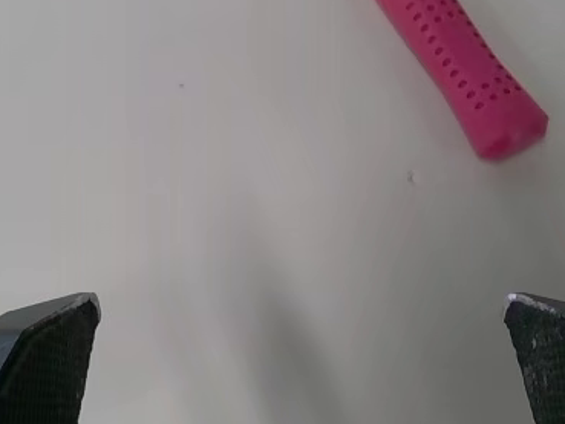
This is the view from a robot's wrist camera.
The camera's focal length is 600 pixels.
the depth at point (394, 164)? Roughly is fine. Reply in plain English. Estimated at 8 in.
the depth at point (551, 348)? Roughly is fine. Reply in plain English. Estimated at 3 in.
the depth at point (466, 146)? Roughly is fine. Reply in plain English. Estimated at 8 in.
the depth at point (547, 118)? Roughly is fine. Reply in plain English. Estimated at 7 in.
